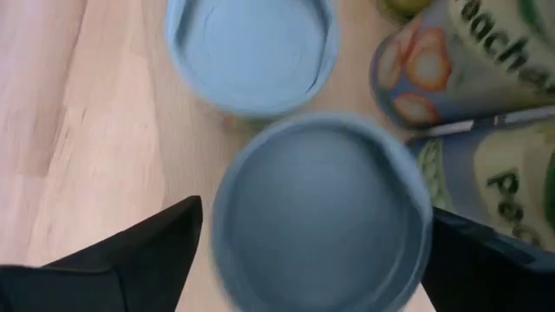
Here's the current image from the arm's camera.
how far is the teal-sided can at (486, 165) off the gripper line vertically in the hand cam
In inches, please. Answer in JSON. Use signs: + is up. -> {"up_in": 0.5}
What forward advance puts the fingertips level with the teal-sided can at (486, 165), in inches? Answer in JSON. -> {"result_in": 0.4}
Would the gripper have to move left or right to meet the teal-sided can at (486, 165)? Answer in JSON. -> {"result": "right"}
